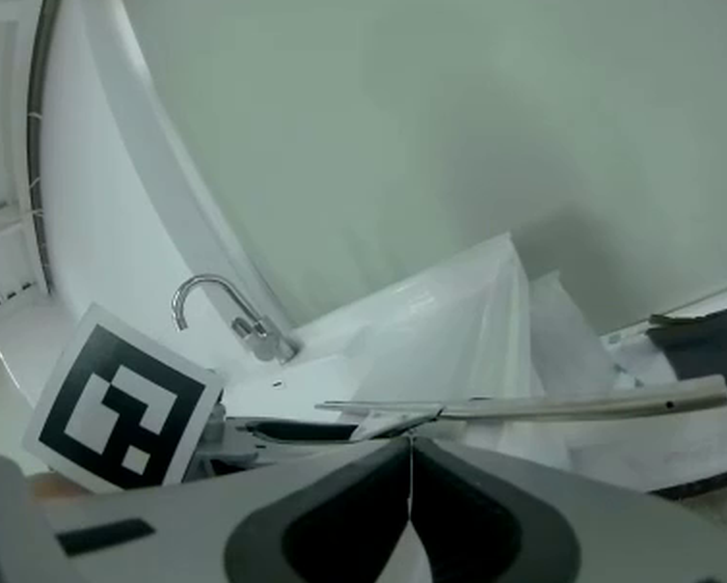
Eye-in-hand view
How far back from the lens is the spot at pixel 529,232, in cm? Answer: 53.3 cm
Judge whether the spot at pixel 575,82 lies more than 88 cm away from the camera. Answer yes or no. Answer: no
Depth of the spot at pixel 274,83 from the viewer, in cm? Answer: 65.1 cm
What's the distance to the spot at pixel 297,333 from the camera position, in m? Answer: 0.684 m
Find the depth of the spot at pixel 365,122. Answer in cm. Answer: 59.6 cm
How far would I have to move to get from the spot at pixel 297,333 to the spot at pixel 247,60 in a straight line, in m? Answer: 0.728 m
